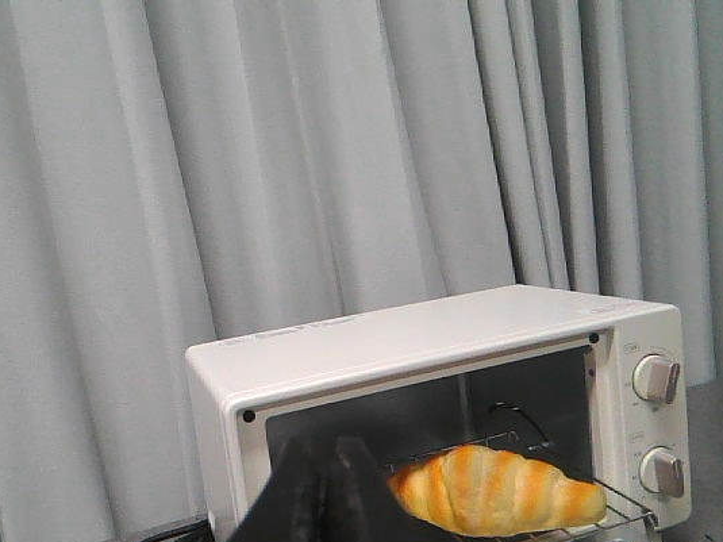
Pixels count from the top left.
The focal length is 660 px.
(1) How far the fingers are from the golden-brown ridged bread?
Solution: 0.366 metres
